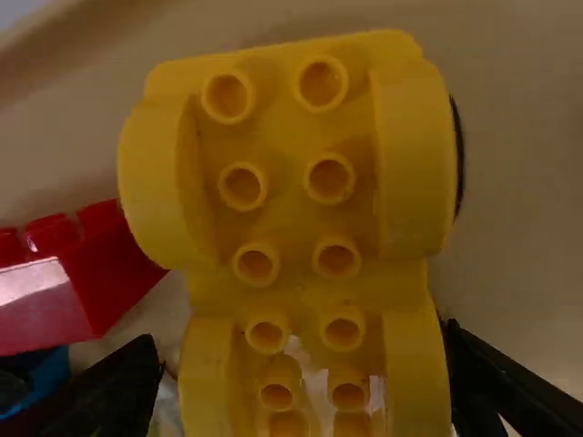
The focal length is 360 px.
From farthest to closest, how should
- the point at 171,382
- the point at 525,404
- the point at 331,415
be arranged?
1. the point at 171,382
2. the point at 331,415
3. the point at 525,404

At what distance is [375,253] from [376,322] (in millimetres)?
16

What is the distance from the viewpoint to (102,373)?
0.071 m

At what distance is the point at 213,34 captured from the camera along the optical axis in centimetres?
8.1

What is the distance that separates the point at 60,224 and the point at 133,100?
0.036 meters

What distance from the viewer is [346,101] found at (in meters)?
0.062

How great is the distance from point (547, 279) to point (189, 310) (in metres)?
0.099

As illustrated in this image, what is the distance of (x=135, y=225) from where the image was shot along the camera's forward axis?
6.2 centimetres

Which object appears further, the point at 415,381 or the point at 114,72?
the point at 114,72

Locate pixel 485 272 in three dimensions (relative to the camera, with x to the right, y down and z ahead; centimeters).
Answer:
(4.8, 1.3, 9.2)

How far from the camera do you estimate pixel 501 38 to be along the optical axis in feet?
0.246

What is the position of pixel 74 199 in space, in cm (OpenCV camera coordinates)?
(-6.4, -0.6, 10.0)

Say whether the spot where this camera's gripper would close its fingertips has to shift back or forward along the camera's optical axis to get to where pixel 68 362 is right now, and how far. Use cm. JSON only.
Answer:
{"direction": "forward", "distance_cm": 1.9}

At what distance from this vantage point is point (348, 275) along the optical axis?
0.068m

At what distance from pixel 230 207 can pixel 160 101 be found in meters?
0.023

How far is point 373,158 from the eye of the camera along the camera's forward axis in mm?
62

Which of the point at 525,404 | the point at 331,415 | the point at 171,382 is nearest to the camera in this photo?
the point at 525,404

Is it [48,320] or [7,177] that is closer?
[48,320]

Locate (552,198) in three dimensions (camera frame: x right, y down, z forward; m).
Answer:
(0.060, -0.006, 0.084)

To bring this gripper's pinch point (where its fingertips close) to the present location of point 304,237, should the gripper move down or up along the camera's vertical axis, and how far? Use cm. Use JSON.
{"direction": "up", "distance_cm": 3.1}

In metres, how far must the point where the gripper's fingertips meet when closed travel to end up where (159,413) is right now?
0.055

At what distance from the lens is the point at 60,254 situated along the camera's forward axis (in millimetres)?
68

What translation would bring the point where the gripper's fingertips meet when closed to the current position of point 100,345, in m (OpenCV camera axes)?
(-0.064, 0.005, 0.018)

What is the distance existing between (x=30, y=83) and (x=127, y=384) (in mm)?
81

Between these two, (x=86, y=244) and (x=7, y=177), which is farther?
(x=7, y=177)

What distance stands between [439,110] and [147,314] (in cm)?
9.8

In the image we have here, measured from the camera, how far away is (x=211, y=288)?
7.5 centimetres
